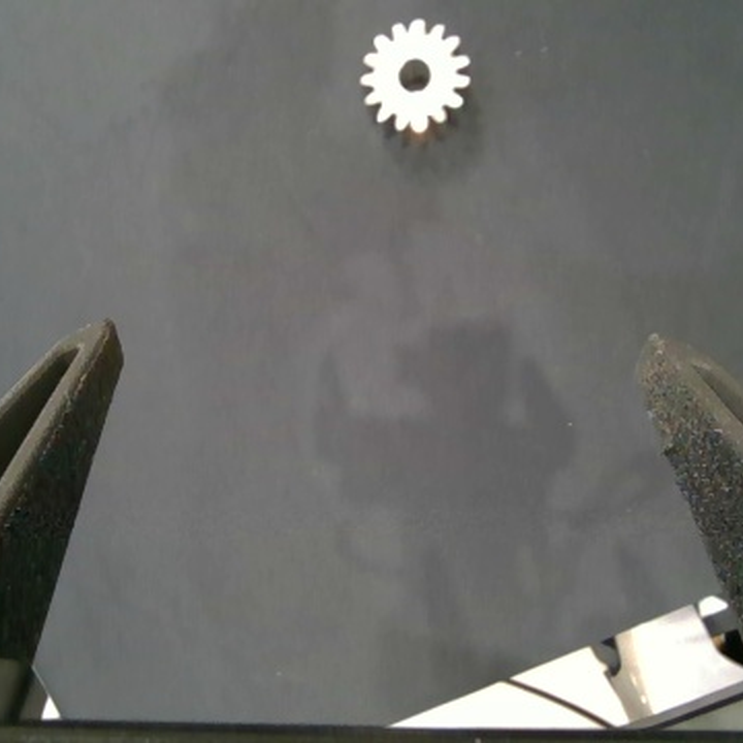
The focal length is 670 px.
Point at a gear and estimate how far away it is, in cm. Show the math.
Pixel: (413, 79)
Endpoints: (366, 102), (453, 55)
Size in pixels = √((453 − 366)² + (102 − 55)²) = 99 px
True size ≈ 4.6 cm
Distance from the camera = focal length × true size ÷ size in pixels = 670 × 4.6 ÷ 99 = 31.1 cm
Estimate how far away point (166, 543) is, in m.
0.39
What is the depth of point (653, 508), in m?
0.35
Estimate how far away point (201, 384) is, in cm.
38.0
